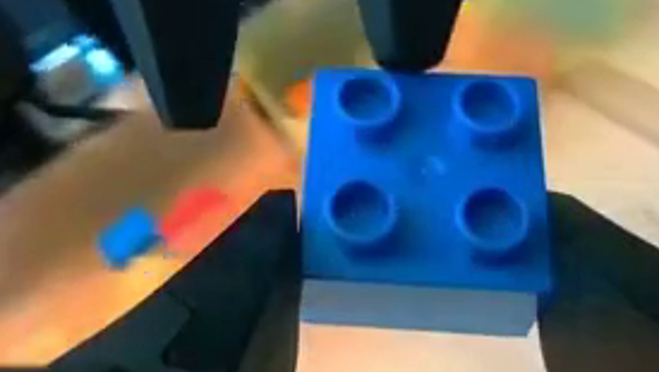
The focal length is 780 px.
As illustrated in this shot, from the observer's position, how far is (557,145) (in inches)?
13.36

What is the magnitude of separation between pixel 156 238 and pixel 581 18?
0.758 feet

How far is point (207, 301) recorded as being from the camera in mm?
74

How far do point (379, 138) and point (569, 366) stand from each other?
36 millimetres

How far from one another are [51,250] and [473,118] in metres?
0.373

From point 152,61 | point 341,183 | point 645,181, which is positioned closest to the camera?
point 341,183

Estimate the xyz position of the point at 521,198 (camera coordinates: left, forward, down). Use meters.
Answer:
(-0.024, 0.099, 0.001)

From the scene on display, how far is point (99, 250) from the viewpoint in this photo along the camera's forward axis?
1.426ft

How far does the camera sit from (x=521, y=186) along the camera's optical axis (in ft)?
0.327

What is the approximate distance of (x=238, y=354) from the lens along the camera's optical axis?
67 millimetres

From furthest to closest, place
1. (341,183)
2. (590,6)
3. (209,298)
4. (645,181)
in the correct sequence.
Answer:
1. (590,6)
2. (645,181)
3. (341,183)
4. (209,298)

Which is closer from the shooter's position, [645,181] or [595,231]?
[595,231]

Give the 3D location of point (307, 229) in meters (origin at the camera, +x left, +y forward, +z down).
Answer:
(0.003, 0.099, 0.005)

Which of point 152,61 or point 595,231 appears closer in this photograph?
point 595,231

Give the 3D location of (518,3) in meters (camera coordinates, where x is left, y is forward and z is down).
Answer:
(-0.084, 0.338, -0.081)

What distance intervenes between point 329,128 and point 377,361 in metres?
0.215

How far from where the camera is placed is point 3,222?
42.5cm

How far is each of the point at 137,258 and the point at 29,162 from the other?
0.116 metres

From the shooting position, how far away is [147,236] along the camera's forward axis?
389mm

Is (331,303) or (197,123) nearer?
(331,303)

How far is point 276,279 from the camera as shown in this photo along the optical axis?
8.2 cm

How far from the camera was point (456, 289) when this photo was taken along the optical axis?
0.313ft
